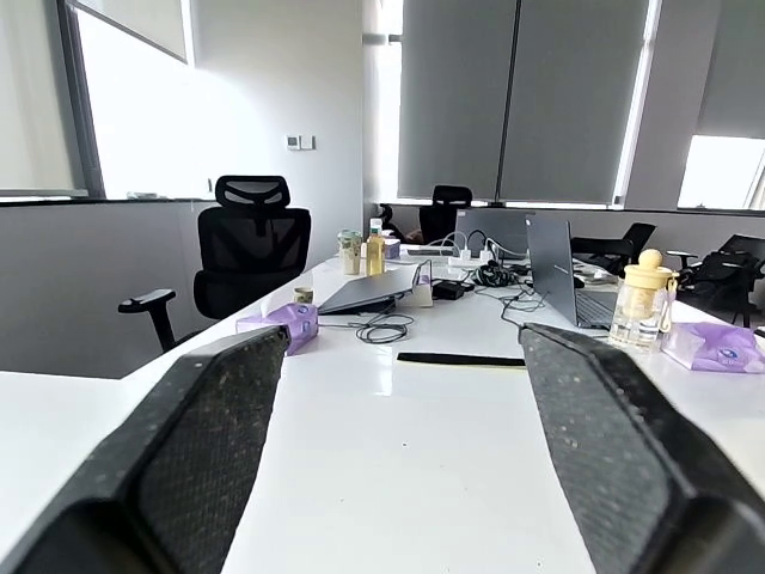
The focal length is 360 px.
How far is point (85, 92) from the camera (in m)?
1.46
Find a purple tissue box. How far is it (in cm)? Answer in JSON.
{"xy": [699, 346], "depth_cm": 59.6}
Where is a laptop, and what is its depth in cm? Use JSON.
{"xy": [543, 251], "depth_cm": 92.6}
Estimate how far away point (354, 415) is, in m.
0.46
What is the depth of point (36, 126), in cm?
131.2
